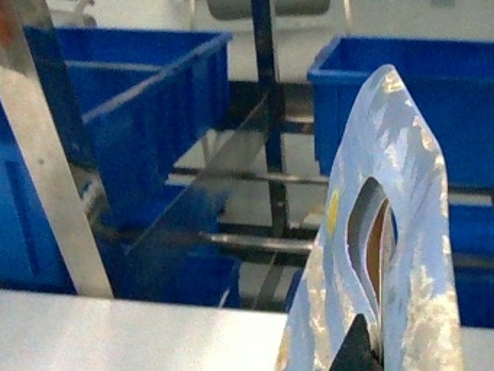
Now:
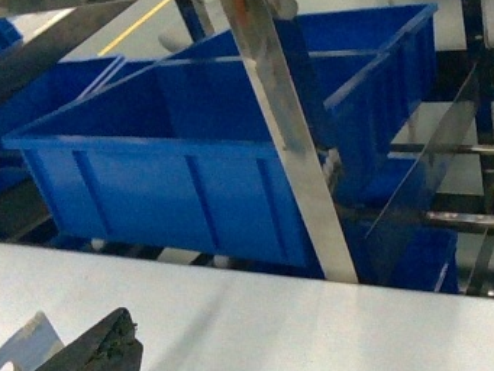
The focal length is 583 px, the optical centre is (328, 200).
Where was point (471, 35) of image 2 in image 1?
[263, 69]
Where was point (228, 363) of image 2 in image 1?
out of view
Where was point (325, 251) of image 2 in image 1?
[76, 264]
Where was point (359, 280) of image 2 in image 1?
[115, 295]
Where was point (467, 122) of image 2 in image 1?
[255, 150]
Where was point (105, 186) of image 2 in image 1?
out of view
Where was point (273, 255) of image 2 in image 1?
[23, 272]
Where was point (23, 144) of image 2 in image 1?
out of view
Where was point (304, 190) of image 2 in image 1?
[51, 192]
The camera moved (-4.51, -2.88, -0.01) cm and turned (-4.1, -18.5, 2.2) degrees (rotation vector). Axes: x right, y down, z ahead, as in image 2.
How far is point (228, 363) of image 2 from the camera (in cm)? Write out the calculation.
In image 1: out of view, so can't triangulate
Estimated depth: about 56.1 cm
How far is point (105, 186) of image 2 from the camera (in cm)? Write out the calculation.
In image 1: out of view, so can't triangulate
Estimated depth: about 78.0 cm
